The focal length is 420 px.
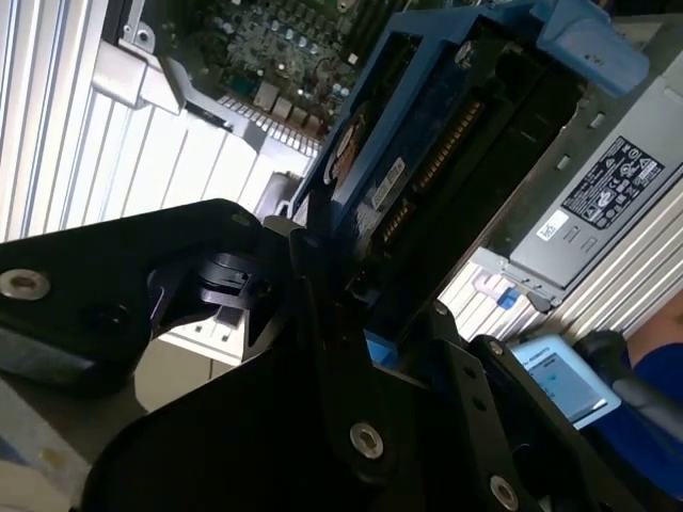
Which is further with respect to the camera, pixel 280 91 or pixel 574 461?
pixel 280 91

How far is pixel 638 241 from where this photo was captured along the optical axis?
54.1cm

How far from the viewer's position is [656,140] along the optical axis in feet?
1.037

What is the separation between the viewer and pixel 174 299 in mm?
100

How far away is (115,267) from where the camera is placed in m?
0.078

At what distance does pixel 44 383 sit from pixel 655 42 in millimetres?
411

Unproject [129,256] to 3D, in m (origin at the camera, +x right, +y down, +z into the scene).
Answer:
(-0.041, 0.001, 0.082)

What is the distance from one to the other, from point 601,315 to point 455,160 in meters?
0.620

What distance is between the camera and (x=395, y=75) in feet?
0.513

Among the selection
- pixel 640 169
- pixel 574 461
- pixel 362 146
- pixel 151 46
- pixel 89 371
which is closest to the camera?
pixel 89 371

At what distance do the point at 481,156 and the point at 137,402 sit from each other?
0.280 feet

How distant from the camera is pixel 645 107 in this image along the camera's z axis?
305mm

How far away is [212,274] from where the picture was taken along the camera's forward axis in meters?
0.104

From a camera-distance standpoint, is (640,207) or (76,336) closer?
(76,336)

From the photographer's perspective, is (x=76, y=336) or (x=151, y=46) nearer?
(x=76, y=336)

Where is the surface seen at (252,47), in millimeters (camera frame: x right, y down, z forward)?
(-86, -204, 415)

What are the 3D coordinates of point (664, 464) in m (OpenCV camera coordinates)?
(0.592, 0.384, 0.763)

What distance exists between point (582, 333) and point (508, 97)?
0.631 metres

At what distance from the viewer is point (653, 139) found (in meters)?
0.316

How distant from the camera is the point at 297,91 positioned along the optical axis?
0.434m

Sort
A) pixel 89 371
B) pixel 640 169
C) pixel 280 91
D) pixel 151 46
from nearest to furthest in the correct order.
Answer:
1. pixel 89 371
2. pixel 151 46
3. pixel 640 169
4. pixel 280 91

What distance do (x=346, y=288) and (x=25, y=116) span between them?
1.694 ft

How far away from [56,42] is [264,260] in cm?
46.9
